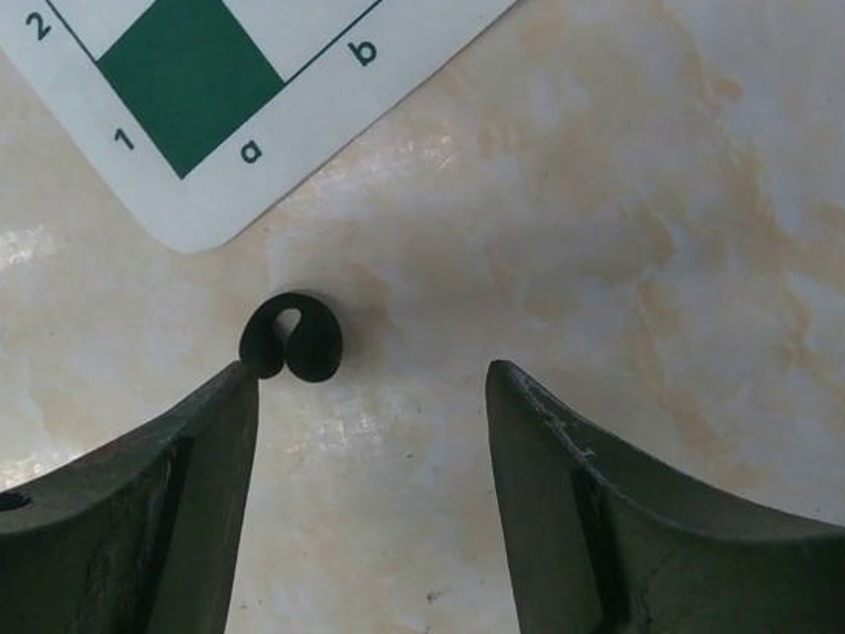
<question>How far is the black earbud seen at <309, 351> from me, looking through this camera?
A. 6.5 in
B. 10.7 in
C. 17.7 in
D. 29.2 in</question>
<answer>A</answer>
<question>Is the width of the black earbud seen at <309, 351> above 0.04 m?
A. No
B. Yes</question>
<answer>A</answer>
